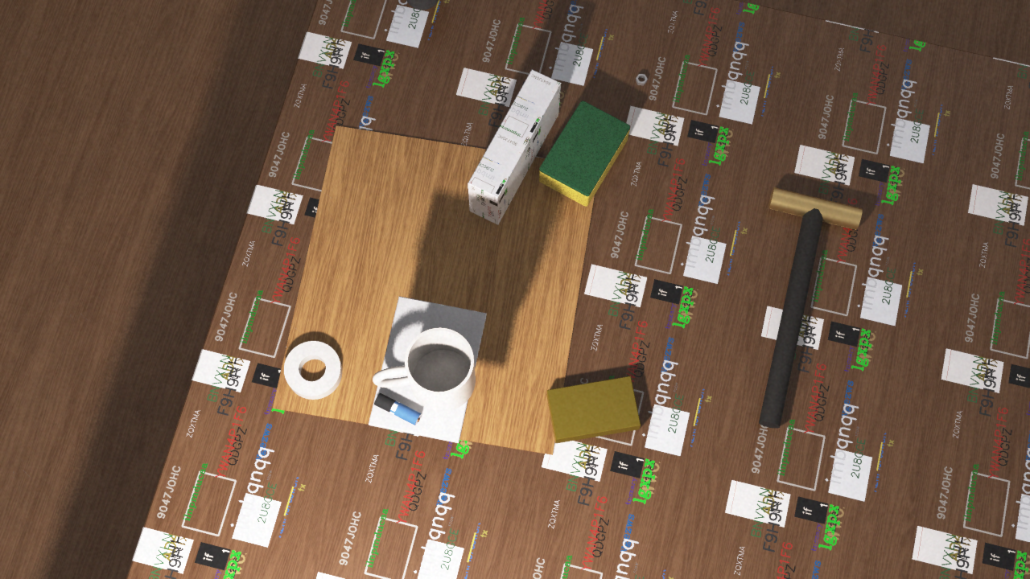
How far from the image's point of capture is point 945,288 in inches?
66.56

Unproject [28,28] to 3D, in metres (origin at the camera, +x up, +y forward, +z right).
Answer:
(0.470, 2.500, -0.876)

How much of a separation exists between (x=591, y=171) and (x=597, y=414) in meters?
0.30

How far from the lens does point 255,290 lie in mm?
1685

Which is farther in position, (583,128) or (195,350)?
(195,350)

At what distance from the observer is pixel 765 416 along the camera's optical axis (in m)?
1.62

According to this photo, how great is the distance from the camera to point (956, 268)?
1698mm

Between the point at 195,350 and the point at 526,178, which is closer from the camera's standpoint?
the point at 526,178

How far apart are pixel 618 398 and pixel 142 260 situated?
107.9 cm

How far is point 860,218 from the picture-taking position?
1.69 meters

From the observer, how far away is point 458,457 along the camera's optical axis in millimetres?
1625

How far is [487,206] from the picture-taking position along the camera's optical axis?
166.6 centimetres

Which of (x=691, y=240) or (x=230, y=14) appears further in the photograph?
(x=230, y=14)

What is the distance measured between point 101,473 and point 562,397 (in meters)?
0.98

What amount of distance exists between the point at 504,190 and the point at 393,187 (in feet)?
0.54

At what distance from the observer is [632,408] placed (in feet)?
5.30

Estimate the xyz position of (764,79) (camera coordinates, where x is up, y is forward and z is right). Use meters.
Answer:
(0.269, 1.774, 0.320)
